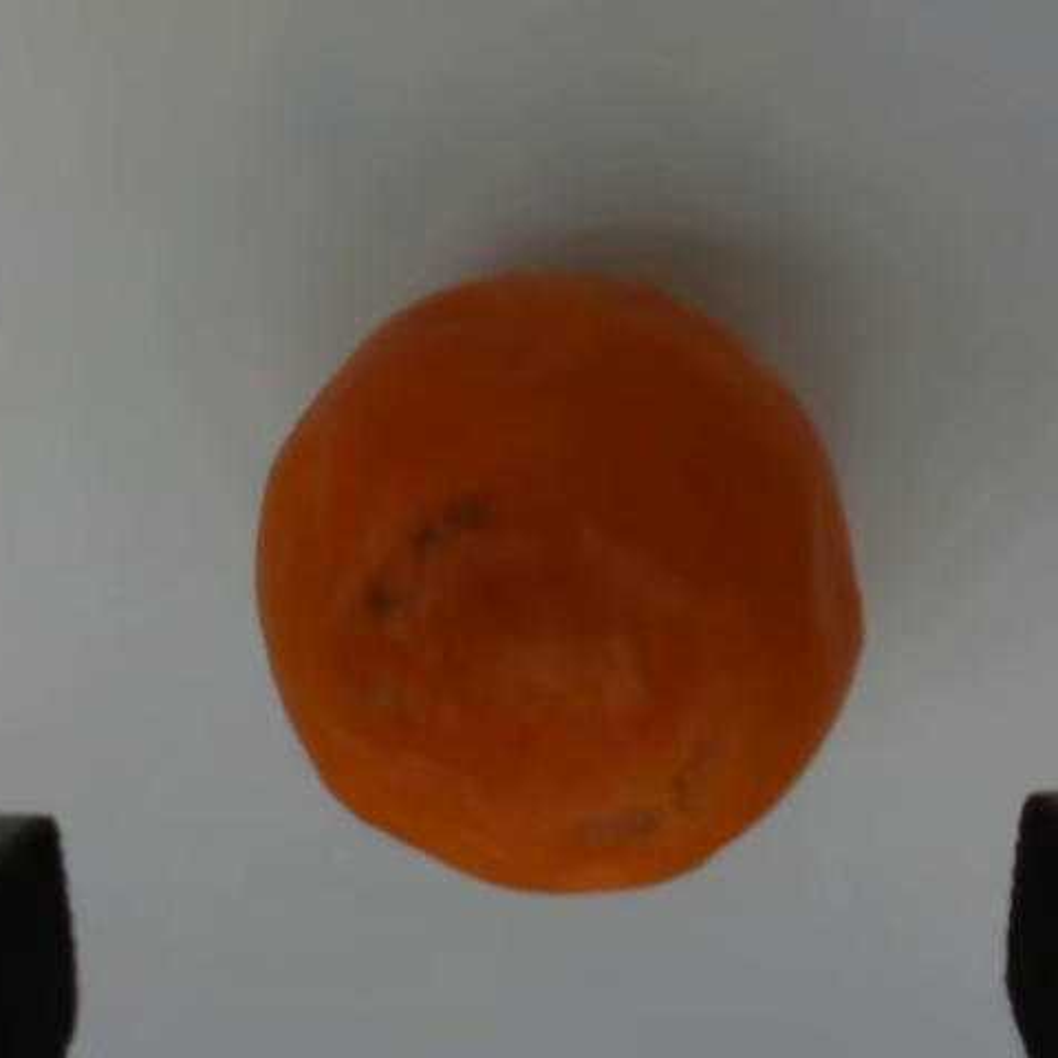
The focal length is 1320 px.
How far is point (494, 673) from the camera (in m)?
0.137
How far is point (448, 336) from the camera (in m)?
0.149
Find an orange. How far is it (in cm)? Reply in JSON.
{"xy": [556, 578], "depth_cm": 13.6}
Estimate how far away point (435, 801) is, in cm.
14.4
